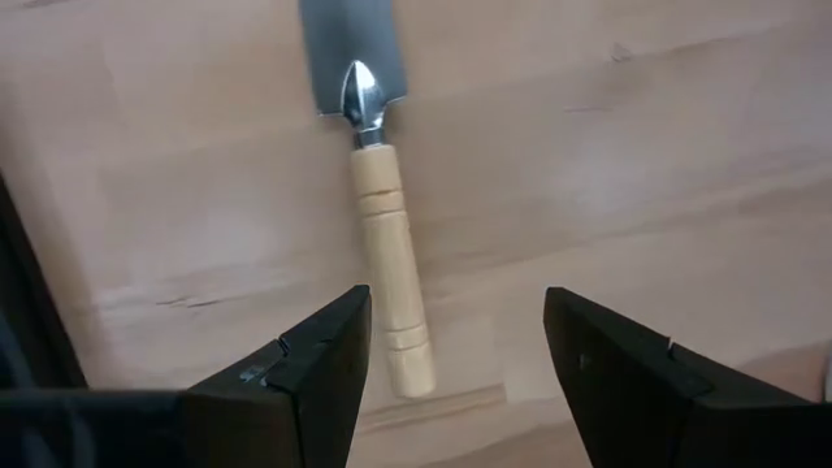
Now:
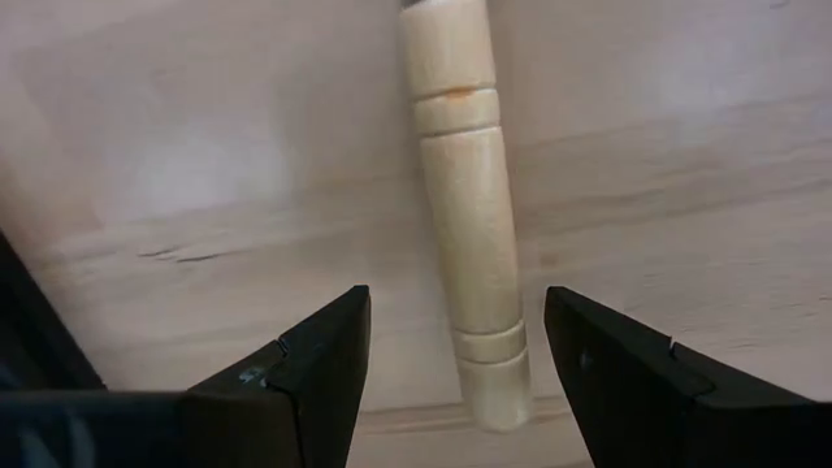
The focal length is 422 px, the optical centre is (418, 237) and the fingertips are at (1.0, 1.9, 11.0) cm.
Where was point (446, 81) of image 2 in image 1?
[376, 187]
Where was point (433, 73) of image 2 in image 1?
[369, 183]
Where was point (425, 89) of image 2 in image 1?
[365, 191]
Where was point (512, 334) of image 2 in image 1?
[421, 335]
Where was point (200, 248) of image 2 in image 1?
[206, 297]
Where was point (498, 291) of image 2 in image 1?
[411, 304]
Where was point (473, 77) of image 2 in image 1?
[391, 185]
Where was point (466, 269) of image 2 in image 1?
[388, 293]
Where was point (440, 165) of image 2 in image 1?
[374, 231]
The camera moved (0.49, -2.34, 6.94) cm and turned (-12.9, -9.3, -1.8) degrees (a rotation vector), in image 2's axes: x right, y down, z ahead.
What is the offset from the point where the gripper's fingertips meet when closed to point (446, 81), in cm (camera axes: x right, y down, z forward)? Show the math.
Match in image 1: (376, 187)
Lens distortion: small
With the camera's turn undone = (376, 187) rotated by (12.9, 9.3, 1.8) degrees = (448, 86)
Shift in y = 86 - 81 = 5 px, too small to triangulate
Depth by eye ≈ 9.1 cm
Right of the camera = (x - centre x) * depth / focal length = (446 - 418) * 9.1 / 422 = 0.6 cm
Down from the camera = (y - centre y) * depth / focal length = (81 - 237) * 9.1 / 422 = -3.4 cm
Offset = (right, down, depth) - fingertips = (0.6, -3.4, 9.1) - (1.0, 1.9, 11.0) = (-0.4, -5.3, -1.9) cm
Between the fingers? no
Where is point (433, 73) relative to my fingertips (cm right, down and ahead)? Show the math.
Match in image 1: (369, 183)
Lens distortion: small
With the camera's turn undone = (369, 183) rotated by (12.9, 9.3, 1.8) degrees = (441, 82)
Shift in y = 82 - 73 = 9 px, too small to triangulate
Depth by eye ≈ 9.1 cm
Right of the camera = (x - centre x) * depth / focal length = (433 - 418) * 9.1 / 422 = 0.3 cm
Down from the camera = (y - centre y) * depth / focal length = (73 - 237) * 9.1 / 422 = -3.5 cm
Offset = (right, down, depth) - fingertips = (0.3, -3.5, 9.1) - (1.0, 1.9, 11.0) = (-0.7, -5.4, -1.9) cm
Between the fingers? no
